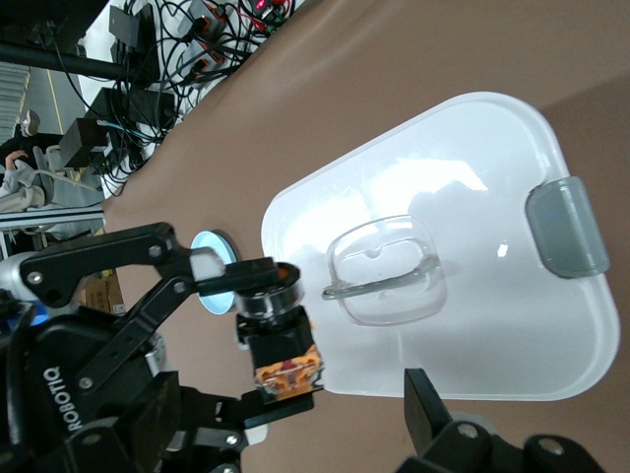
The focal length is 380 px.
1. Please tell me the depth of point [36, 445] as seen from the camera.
~162 mm.
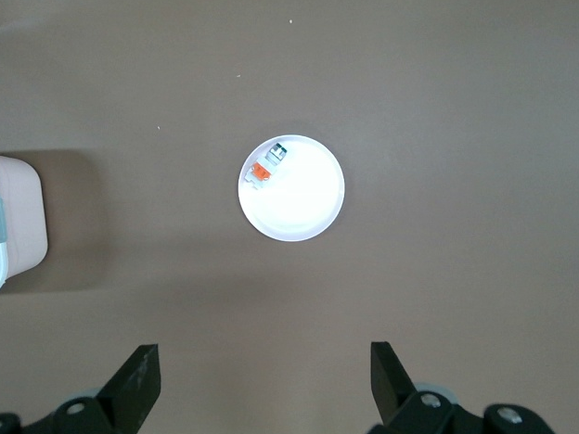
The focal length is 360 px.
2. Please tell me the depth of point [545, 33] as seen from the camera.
~614 mm.
